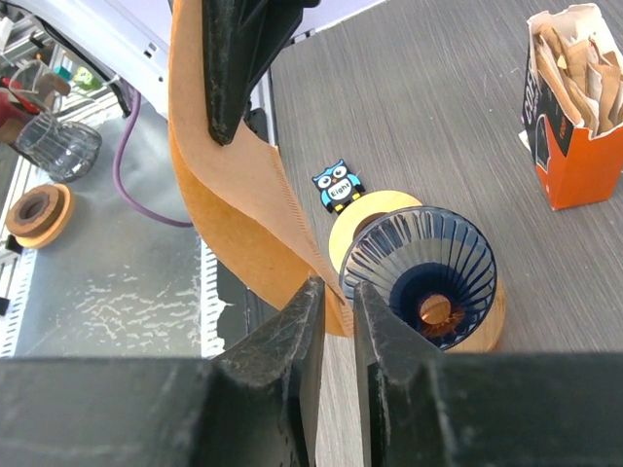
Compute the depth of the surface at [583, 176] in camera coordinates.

36.2 centimeters

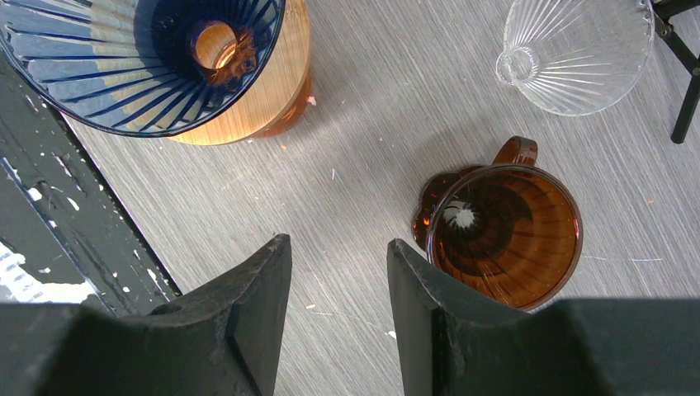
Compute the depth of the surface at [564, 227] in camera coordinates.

24.4 centimeters

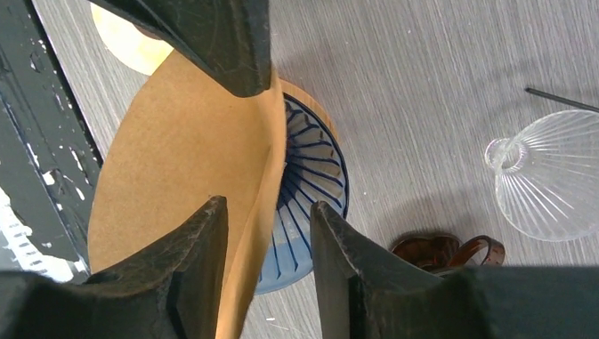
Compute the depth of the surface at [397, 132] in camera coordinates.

35.3 centimeters

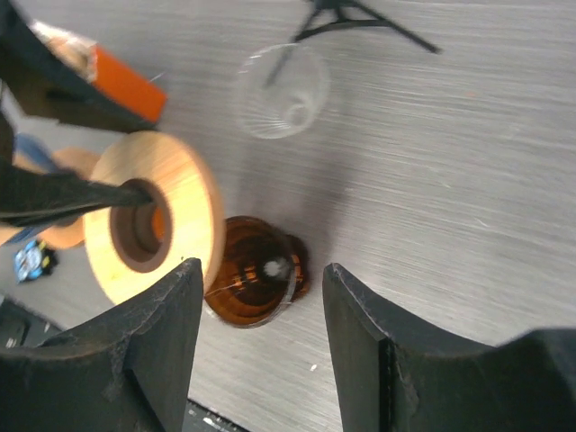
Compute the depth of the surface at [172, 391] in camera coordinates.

9.8 centimeters

